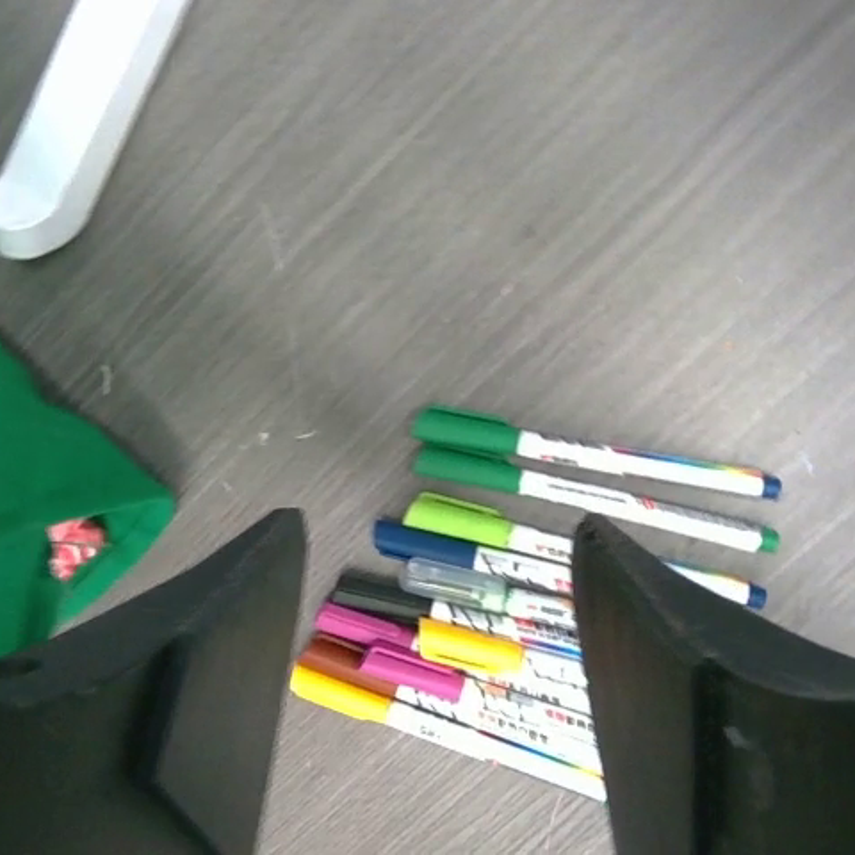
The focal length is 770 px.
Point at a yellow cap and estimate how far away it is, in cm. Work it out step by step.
Location: (460, 649)
Edge pixels: (419, 637), (520, 664)
Size in the image = sqrt((520 - 419)**2 + (664 - 637)**2) = 105 px
Actual size ~ 4.1 cm
Depth = focal length * actual size / size in the image = 770 * 4.1 / 105 = 30.1 cm
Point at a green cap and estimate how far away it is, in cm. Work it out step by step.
Location: (460, 428)
Edge pixels: (414, 421), (518, 439)
Size in the image = sqrt((518 - 414)**2 + (439 - 421)**2) = 106 px
Actual size ~ 4.1 cm
Depth = focal length * actual size / size in the image = 770 * 4.1 / 106 = 29.8 cm
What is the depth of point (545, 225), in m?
0.30
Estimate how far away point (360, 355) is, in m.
0.31
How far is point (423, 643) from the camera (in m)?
0.30
